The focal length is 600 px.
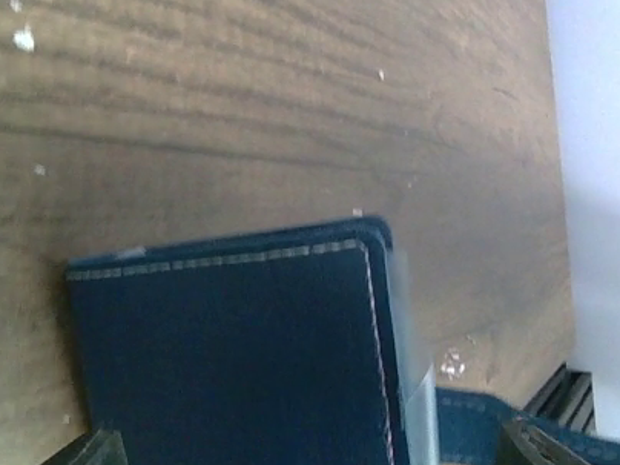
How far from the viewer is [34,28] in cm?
14.2

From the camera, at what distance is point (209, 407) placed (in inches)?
4.93

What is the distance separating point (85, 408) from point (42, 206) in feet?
0.163

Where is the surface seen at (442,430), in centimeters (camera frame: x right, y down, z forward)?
(3.0, 4.5, 13.5)

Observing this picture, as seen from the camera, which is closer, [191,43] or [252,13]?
[191,43]

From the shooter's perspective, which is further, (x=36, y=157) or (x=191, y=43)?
(x=191, y=43)

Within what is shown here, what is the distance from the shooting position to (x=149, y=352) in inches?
5.11

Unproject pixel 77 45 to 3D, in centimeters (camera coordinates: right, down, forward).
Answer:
(-5.9, -4.7, 15.2)

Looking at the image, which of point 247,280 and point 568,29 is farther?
point 568,29

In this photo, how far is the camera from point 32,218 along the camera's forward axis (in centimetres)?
13.7

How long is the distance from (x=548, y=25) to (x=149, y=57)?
660 millimetres

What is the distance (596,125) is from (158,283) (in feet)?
2.227

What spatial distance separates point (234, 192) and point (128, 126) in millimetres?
45

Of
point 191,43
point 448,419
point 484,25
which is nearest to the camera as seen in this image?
point 448,419

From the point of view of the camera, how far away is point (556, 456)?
0.077 meters

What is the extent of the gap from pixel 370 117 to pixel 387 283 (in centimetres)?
18.9

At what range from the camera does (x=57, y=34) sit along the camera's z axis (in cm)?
14.7

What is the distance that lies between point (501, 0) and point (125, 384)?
482mm

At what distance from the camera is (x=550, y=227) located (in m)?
0.592

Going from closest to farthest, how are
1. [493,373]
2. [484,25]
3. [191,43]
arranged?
[191,43] < [493,373] < [484,25]

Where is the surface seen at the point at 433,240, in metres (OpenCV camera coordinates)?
(0.069, 0.004, 0.339)

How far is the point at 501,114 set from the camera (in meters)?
0.478

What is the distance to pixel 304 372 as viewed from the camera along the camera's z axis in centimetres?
11.6
